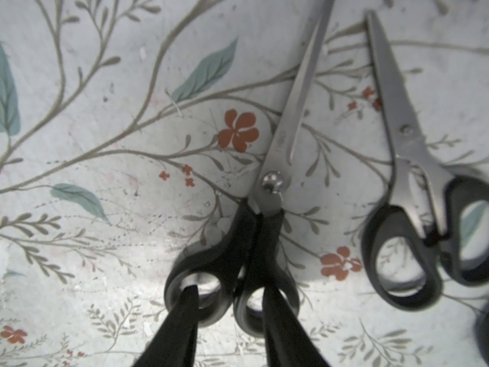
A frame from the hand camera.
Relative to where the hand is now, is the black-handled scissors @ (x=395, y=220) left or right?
With respect to the fingers, the black-handled scissors @ (x=395, y=220) is located on the right.

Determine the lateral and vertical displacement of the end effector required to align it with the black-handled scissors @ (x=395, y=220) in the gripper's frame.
The sideways and vertical offset from the gripper's axis to the black-handled scissors @ (x=395, y=220) is 66 millimeters to the right and 36 millimeters up.

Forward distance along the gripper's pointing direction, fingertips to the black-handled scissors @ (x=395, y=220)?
The fingertips would come level with the black-handled scissors @ (x=395, y=220) after a forward move of 7 millimeters.

